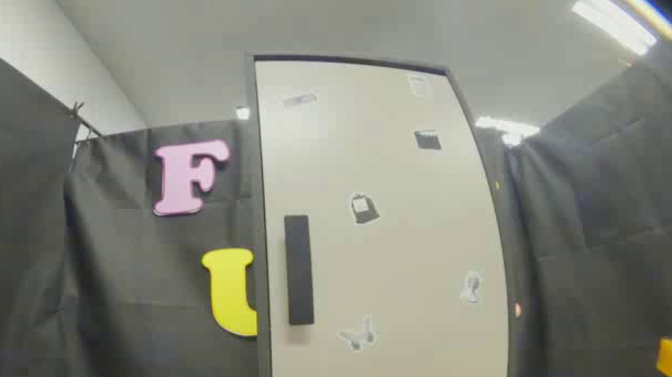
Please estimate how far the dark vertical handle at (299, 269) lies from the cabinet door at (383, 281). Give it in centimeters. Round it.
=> The distance is about 13 centimeters.
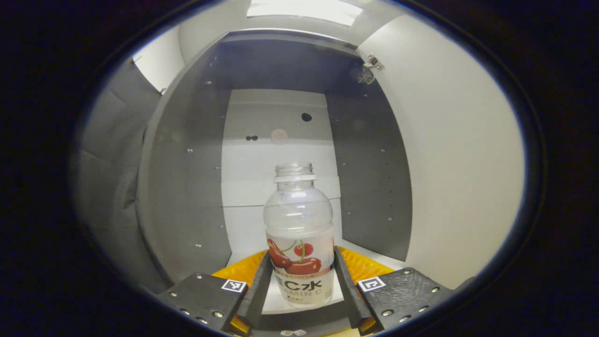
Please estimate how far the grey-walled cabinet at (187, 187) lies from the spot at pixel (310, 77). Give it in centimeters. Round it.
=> The distance is about 50 centimeters.
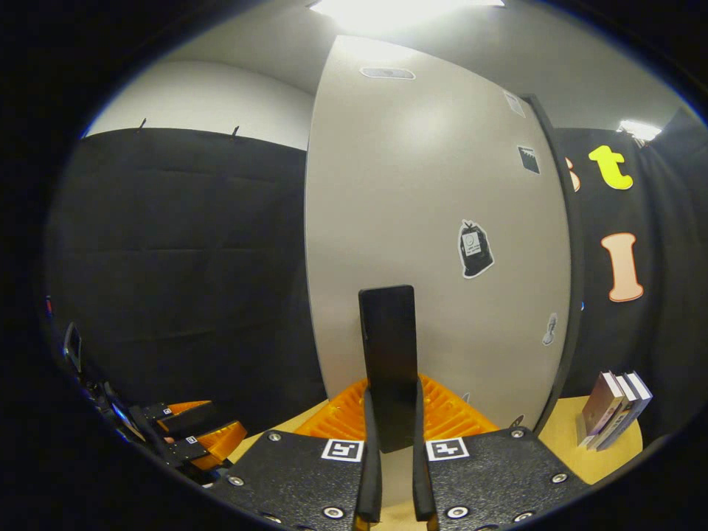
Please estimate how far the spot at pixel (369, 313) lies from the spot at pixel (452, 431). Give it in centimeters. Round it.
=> The distance is about 8 centimeters.
